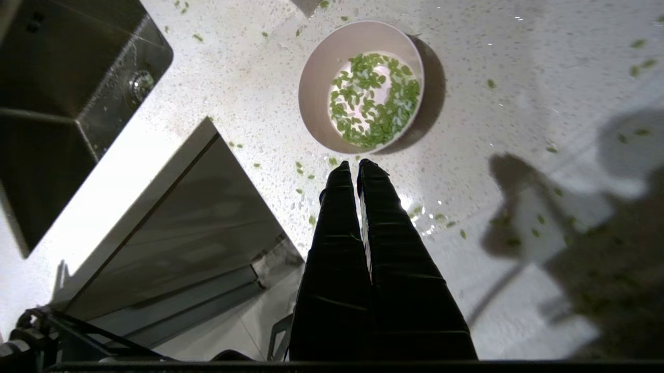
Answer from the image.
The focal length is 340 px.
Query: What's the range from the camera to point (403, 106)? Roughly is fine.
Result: The camera is separated from point (403, 106) by 31 centimetres.
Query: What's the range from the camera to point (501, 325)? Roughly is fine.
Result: The camera is separated from point (501, 325) by 28 centimetres.
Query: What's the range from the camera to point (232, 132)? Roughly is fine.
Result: The camera is separated from point (232, 132) by 41 centimetres.
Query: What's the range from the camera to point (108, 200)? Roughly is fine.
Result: The camera is separated from point (108, 200) by 51 centimetres.
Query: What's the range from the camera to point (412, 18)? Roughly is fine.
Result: The camera is separated from point (412, 18) by 32 centimetres.
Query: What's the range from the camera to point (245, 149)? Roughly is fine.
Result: The camera is separated from point (245, 149) by 40 centimetres.
